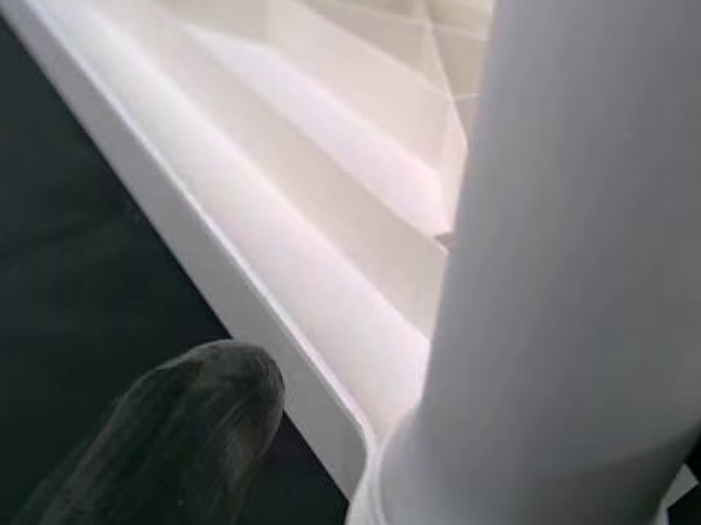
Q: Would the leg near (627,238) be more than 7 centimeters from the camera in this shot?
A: No.
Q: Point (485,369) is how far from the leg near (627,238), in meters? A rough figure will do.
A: Approximately 0.02 meters.
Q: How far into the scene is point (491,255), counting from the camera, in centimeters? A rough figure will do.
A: I'd estimate 6 centimeters.
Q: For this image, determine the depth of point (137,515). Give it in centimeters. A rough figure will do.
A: Maybe 6 centimeters.
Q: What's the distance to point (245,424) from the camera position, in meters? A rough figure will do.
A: It's roughly 0.08 meters from the lens.
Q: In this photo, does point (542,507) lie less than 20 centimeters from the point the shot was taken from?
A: Yes.
